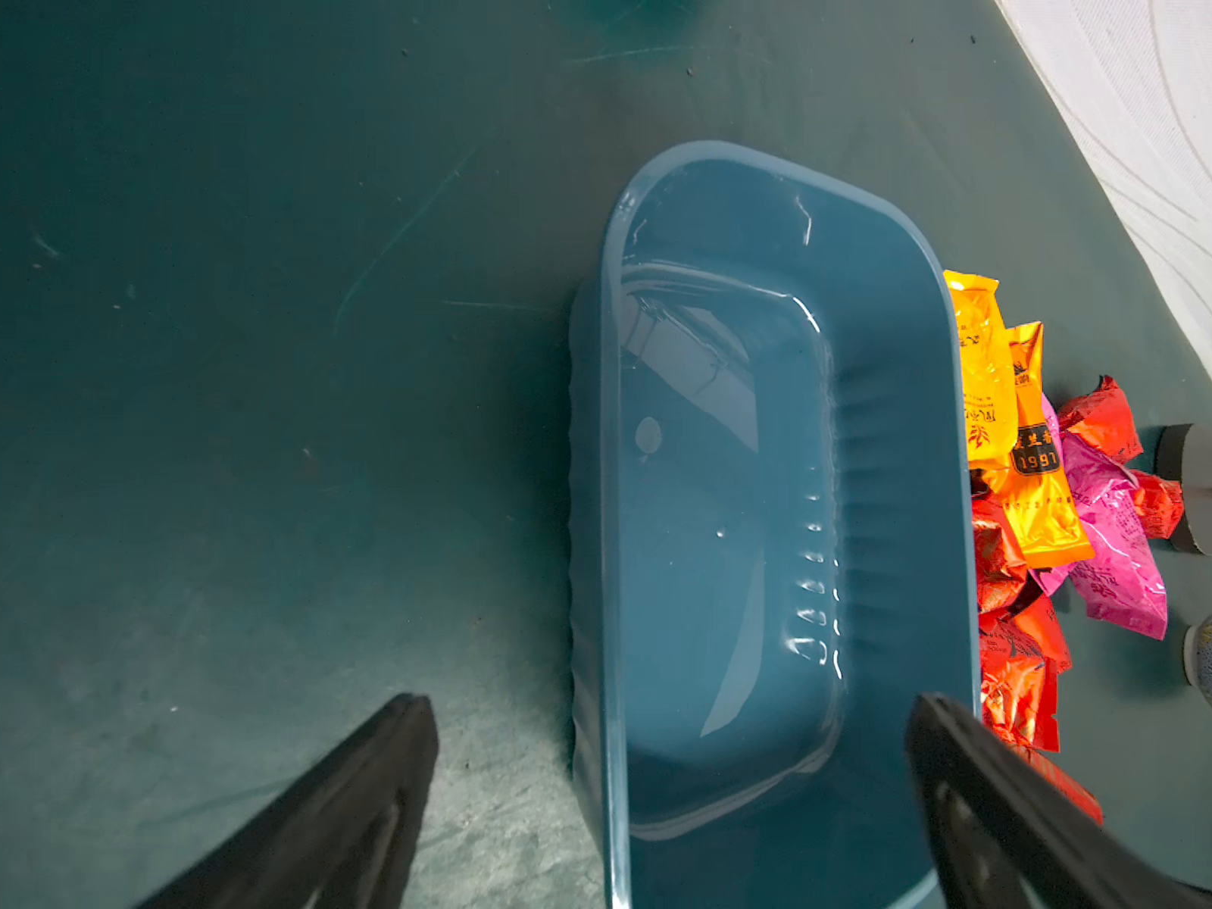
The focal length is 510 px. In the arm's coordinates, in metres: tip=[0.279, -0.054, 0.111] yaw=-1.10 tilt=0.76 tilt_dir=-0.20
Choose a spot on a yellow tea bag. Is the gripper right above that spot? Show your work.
Yellow tea bag: at (991, 414)
Spot straight below the gripper: (596, 670)
Offset right in the picture ≈ 0.233 m
Offset up in the picture ≈ 0.082 m
Picture right, in the arm's axes = (cos(yaw), sin(yaw)) = (cos(-1.10), sin(-1.10)) = (0.454, -0.891)
Picture up, in the arm's axes = (-sin(yaw), cos(yaw)) = (0.891, 0.454)
Move = offset right × picture right + offset up × picture up = 0.233 × (0.454, -0.891) + 0.082 × (0.891, 0.454) = (0.179, -0.170) m
Target = tip + move = (0.279, -0.054) + (0.179, -0.170) = (0.458, -0.224) m
Distance to move = √(0.179² + (-0.170)²) = 0.247 m
Lined up (within 0.02 m)? 0.247 ≥ 0.02, so no
